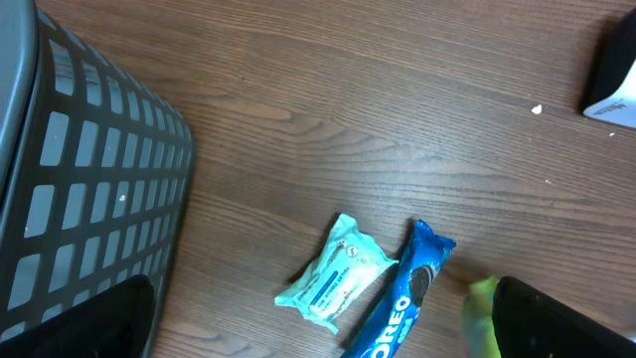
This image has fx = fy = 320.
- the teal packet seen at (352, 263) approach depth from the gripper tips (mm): 210
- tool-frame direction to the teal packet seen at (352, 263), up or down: down
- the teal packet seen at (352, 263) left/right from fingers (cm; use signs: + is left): -3.6
